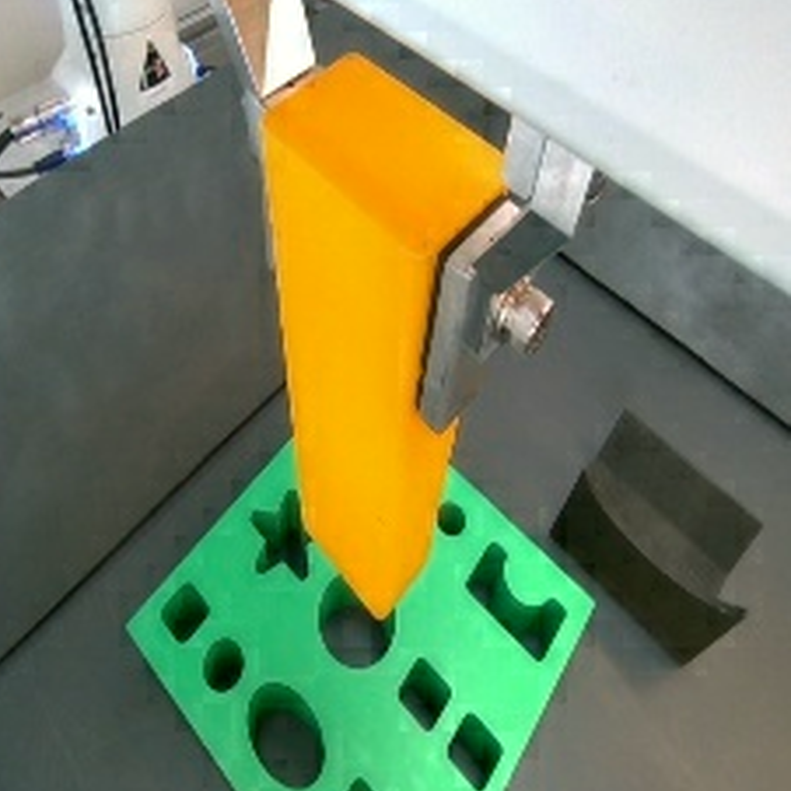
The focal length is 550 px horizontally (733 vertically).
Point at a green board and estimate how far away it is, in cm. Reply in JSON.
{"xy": [498, 705], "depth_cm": 34.9}
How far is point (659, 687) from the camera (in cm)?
40.6
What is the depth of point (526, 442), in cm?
50.3
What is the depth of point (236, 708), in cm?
34.6
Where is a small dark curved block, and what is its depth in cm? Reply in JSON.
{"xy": [656, 530], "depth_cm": 45.9}
